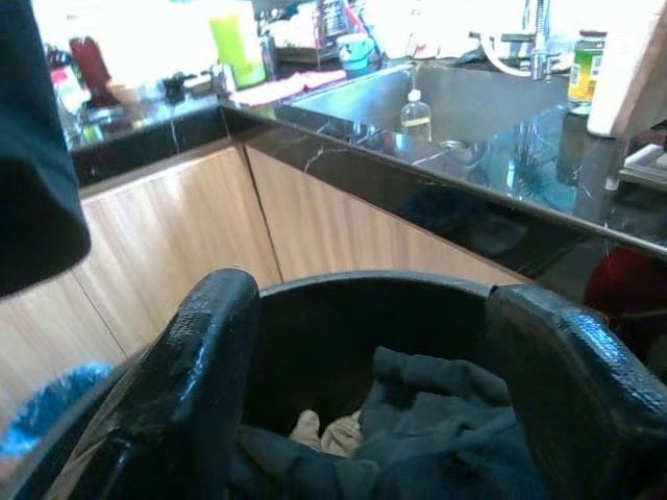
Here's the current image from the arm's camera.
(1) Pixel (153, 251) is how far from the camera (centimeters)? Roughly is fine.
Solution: About 101 cm from the camera.
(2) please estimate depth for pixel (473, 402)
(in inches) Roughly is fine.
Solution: Estimated at 10 in.
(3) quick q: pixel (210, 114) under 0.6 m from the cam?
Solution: no
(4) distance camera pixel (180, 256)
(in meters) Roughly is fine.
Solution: Pixel (180, 256) sits about 1.05 m away.
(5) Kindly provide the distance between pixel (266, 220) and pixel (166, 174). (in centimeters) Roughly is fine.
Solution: Close to 28 cm.
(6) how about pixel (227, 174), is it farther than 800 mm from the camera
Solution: yes
